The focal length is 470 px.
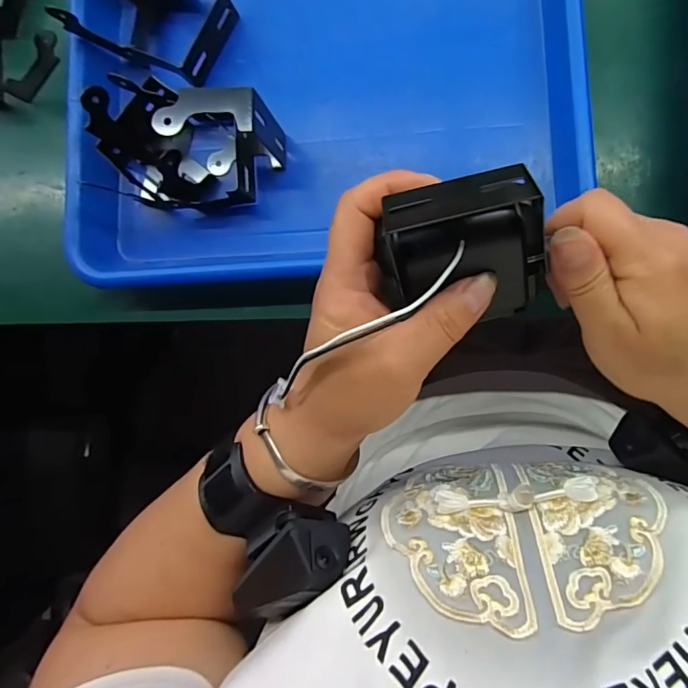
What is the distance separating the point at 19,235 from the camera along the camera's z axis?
14.31 inches

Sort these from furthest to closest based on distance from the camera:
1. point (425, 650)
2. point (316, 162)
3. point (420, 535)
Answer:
1. point (316, 162)
2. point (420, 535)
3. point (425, 650)

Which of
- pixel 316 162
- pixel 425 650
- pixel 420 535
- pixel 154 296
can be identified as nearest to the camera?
pixel 425 650

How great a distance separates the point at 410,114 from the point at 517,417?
23.3 cm

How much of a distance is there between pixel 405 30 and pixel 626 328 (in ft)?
0.814

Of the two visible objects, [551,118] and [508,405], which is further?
[508,405]

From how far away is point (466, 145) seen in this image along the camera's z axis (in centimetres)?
28.5

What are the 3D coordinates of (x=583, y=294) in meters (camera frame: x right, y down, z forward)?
(0.101, -0.021, 0.182)

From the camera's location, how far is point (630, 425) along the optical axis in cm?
25.5

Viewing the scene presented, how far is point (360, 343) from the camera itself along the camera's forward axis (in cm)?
19.3

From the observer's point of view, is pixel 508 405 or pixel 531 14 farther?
pixel 508 405

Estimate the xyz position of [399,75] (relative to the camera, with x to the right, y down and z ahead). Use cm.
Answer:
(3.8, -18.0, 29.5)

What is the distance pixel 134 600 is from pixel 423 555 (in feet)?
0.521

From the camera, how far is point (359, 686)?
17.5 centimetres

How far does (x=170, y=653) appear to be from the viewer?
0.892 ft

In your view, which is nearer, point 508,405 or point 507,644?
point 507,644

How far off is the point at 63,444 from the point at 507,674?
59.0 centimetres

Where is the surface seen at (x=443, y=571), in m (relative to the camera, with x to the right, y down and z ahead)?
(0.044, 0.096, 0.205)

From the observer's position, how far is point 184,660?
27.2cm

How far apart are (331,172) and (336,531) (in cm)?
21.7

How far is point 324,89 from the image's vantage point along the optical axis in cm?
30.6

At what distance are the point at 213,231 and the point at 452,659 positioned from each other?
0.273 meters

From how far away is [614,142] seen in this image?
0.266 m
